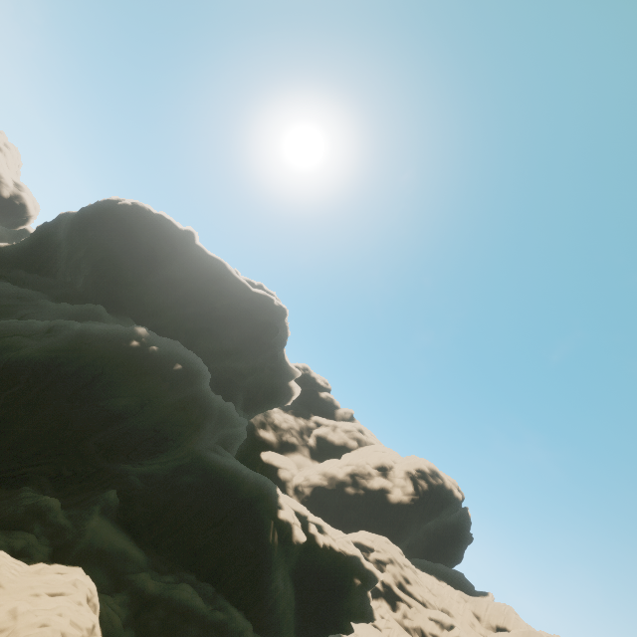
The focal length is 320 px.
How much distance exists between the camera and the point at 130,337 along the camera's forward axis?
28531mm

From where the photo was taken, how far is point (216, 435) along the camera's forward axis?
37219mm

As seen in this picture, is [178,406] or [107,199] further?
[107,199]

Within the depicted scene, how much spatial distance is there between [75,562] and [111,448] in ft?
30.5

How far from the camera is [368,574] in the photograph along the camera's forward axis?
1459 inches

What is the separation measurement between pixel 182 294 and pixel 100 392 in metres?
24.3

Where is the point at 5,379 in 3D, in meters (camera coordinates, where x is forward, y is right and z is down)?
(22.92, -22.53, 4.41)

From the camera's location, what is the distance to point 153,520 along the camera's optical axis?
26625 mm

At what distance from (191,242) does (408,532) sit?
272 ft

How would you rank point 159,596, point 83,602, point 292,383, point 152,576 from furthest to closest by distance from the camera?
point 292,383, point 152,576, point 159,596, point 83,602

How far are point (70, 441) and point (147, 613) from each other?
46.3ft

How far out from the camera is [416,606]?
51.7m

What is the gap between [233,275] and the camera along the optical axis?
171 feet

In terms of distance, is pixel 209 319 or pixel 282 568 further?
pixel 209 319

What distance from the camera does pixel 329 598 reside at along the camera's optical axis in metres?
34.1

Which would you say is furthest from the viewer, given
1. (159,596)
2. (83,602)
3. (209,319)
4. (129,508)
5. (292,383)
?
(292,383)

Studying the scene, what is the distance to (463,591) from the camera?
6612cm

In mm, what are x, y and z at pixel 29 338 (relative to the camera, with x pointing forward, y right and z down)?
(25719, -23348, 1648)

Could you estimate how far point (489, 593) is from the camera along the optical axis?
65750 millimetres

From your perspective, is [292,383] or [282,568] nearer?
[282,568]

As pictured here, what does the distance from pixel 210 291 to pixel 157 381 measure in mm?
22545

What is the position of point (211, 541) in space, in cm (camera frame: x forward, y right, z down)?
(2827, -950, 1983)

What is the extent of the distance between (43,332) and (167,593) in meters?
22.7
